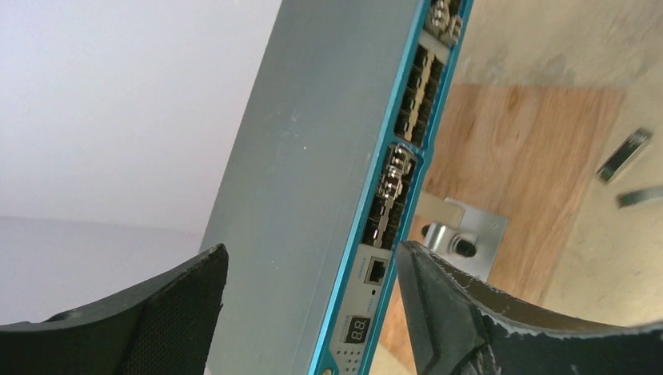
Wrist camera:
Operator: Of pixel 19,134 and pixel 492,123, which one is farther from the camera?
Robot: Pixel 19,134.
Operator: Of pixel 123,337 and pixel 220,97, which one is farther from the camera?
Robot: Pixel 220,97.
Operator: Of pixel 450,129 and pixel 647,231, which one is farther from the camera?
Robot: Pixel 450,129.
